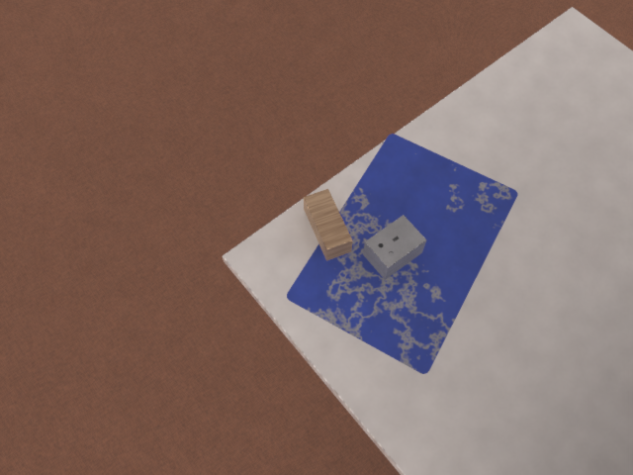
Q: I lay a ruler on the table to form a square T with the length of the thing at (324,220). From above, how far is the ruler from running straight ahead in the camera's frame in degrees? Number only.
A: 68
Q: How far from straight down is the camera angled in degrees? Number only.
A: 26
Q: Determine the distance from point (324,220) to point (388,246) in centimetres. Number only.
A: 12.3
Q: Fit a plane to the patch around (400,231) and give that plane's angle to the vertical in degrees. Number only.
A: 90
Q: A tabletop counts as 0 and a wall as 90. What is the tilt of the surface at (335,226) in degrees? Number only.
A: 0
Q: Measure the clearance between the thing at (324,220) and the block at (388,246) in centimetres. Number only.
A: 2.1
